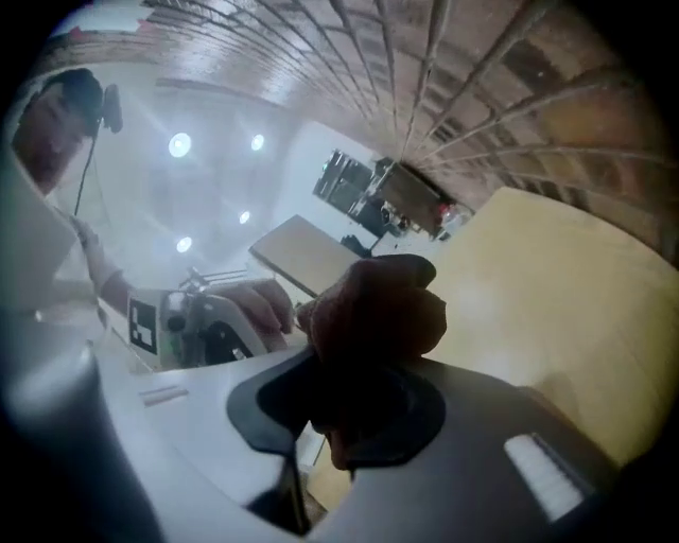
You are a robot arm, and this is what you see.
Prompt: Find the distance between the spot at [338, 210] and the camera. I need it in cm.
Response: 556.0 cm.

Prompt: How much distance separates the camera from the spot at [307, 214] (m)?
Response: 5.936 m.

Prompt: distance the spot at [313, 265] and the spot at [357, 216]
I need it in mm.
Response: 4129 mm.

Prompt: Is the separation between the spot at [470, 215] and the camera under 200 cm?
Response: Yes.

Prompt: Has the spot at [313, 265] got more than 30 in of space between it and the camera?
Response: Yes.

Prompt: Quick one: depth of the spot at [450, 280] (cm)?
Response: 31.2 cm.

